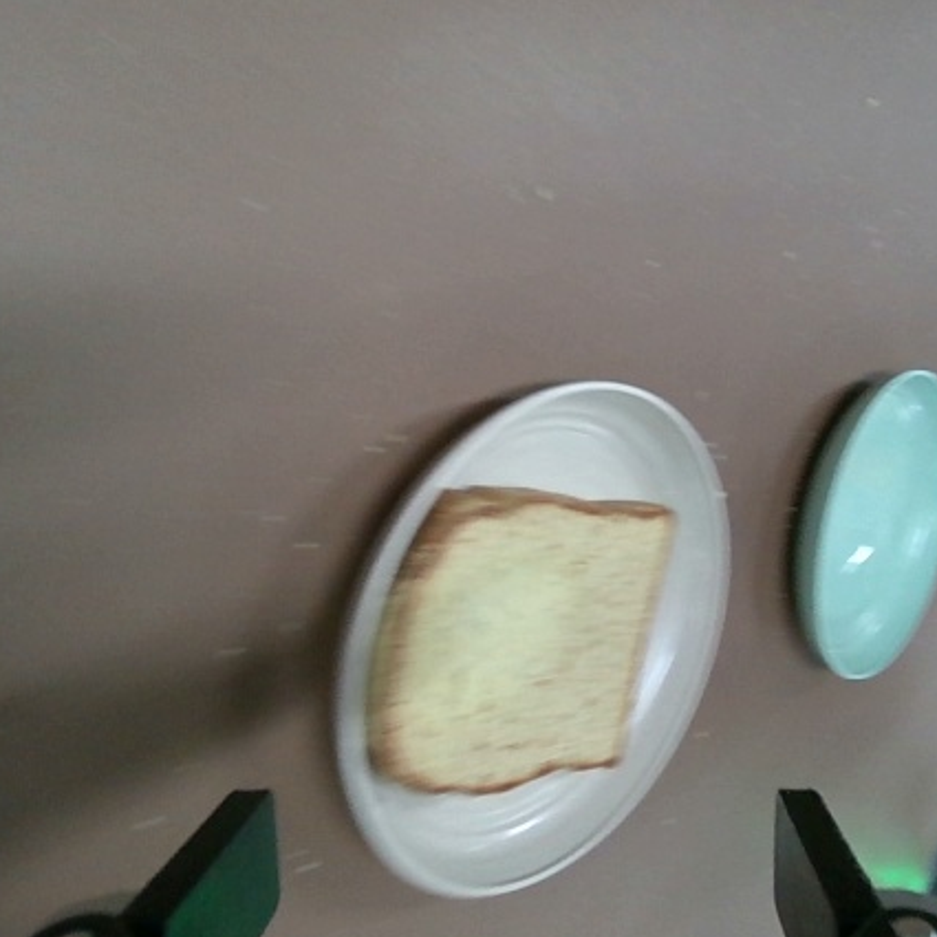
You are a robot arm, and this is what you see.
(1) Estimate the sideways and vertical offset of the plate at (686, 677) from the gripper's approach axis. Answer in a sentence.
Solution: It's 5.8cm to the right and 4.8cm down.
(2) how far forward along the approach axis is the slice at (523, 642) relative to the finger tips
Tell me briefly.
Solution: Roughly 14.4cm.
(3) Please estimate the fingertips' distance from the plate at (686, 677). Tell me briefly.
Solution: Roughly 24.3cm.
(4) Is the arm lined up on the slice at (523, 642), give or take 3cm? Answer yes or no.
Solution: Yes.
